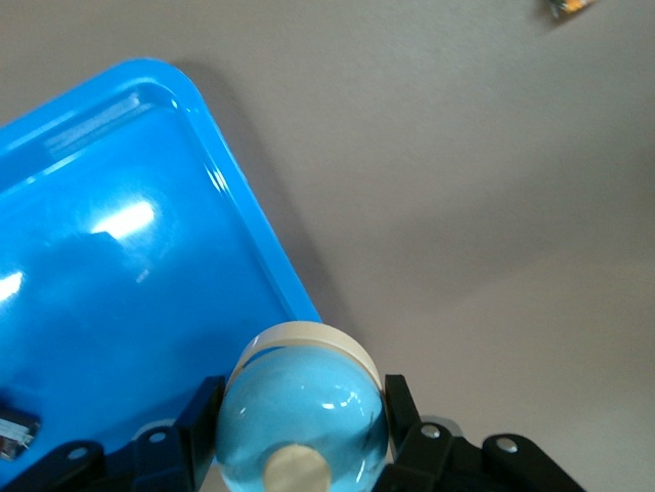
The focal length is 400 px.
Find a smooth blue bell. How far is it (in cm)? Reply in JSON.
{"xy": [302, 405], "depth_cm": 11.9}
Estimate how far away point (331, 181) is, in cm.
28.3
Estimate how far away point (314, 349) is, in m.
0.133
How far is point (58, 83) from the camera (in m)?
0.265
